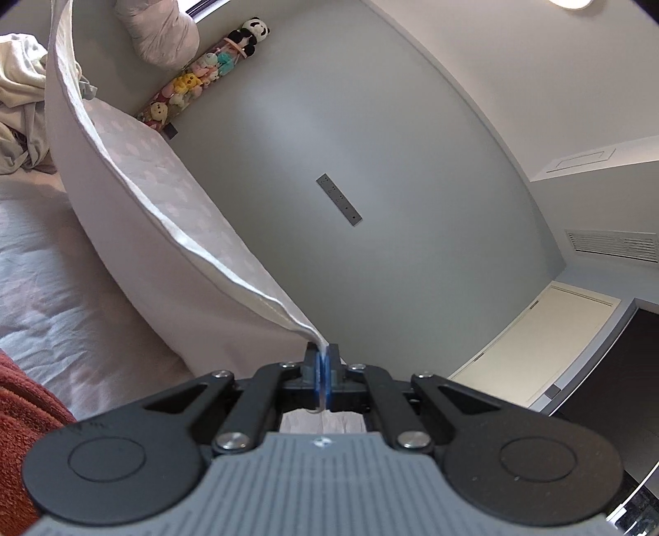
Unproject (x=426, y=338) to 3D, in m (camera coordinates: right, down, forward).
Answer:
(0.672, 0.404, 2.015)

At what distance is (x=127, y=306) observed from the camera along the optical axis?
44.7cm

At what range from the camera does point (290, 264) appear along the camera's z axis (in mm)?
1878

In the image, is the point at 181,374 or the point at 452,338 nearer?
the point at 181,374

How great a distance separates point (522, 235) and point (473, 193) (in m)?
0.54

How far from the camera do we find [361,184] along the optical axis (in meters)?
1.83

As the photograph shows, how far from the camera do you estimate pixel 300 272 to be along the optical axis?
6.198 feet

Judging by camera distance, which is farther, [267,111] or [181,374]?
[267,111]

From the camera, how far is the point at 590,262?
1748 mm

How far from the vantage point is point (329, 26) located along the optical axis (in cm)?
166.0

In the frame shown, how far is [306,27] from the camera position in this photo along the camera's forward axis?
1.65 metres

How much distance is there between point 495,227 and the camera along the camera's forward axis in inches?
75.89

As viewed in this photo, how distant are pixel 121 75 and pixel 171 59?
1.052 feet

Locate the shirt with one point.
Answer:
(136, 214)

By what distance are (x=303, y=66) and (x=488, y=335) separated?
7.553ft

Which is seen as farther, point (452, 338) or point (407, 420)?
point (452, 338)

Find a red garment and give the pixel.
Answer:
(25,404)

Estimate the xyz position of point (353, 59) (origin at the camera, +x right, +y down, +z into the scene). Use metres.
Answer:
(0.175, -1.491, 1.705)

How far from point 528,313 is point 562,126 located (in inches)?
55.92
